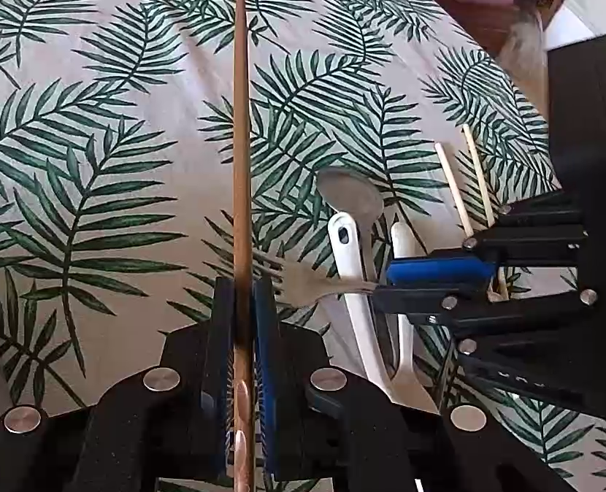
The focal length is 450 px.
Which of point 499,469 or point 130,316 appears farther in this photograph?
point 130,316

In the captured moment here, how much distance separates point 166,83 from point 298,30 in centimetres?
14.2

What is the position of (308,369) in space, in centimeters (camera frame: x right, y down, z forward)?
(0.2, 2.6, 9.2)

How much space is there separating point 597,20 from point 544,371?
176.3 centimetres

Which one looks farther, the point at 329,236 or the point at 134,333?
the point at 329,236

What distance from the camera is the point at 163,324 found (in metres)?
0.201

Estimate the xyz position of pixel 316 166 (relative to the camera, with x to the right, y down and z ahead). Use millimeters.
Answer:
(9, -50, 283)

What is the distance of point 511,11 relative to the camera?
1009mm

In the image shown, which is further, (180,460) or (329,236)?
(329,236)

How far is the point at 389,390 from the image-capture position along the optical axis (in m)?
0.217

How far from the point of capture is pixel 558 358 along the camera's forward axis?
0.144 metres

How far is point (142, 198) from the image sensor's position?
228 mm

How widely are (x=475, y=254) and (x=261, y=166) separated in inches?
5.30

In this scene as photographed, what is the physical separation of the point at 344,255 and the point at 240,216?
113 millimetres

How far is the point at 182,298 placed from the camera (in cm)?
21.0

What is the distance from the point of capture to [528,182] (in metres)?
0.356

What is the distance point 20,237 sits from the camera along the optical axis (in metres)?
0.193
